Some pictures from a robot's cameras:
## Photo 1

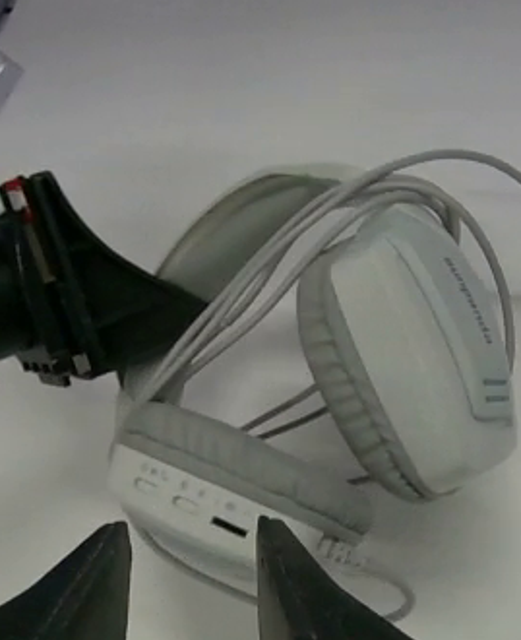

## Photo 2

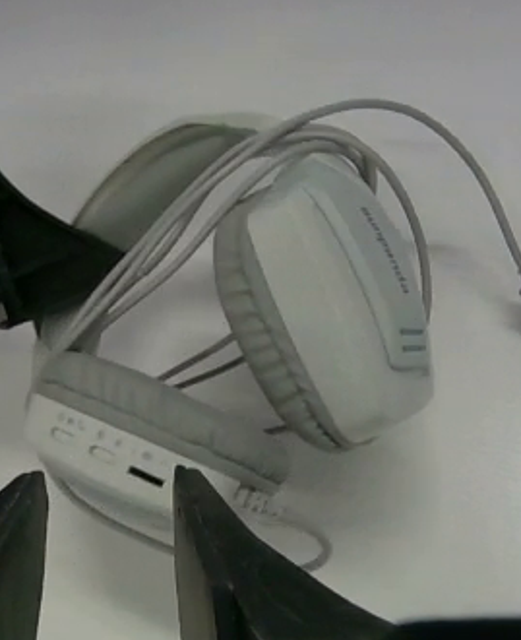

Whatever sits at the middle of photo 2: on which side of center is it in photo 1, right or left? right
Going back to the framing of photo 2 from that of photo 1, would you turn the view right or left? right
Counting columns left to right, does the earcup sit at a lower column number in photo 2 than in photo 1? yes
